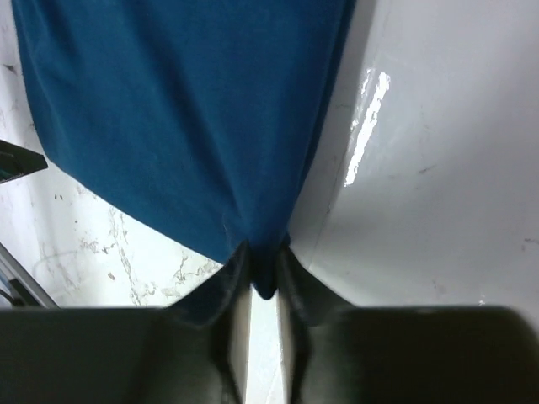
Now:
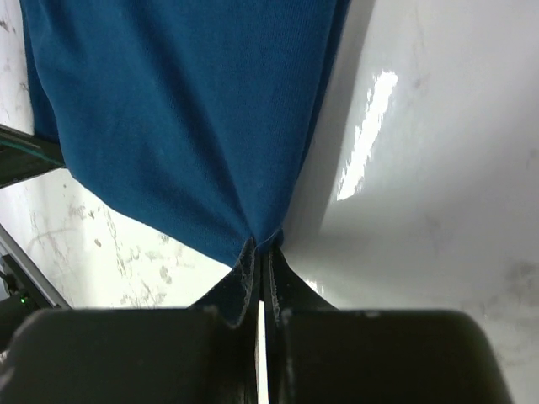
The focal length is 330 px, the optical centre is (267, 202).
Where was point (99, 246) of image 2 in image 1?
[112, 277]
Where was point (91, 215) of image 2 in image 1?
[103, 248]
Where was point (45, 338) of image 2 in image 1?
on the gripper
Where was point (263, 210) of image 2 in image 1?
moved
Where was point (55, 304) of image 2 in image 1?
hidden
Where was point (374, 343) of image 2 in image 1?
on the gripper
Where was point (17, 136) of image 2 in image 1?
moved
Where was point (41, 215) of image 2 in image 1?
[50, 244]
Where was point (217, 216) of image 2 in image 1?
moved
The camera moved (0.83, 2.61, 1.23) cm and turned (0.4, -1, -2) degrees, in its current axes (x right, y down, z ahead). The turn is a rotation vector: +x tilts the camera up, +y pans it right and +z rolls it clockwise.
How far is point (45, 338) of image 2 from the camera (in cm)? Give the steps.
In image 1: it moves with the camera, so can't triangulate
Estimated depth ≈ 3.2 cm
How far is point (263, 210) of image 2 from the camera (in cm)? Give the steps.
In image 1: it moved, so can't triangulate
Estimated depth ≈ 13.7 cm
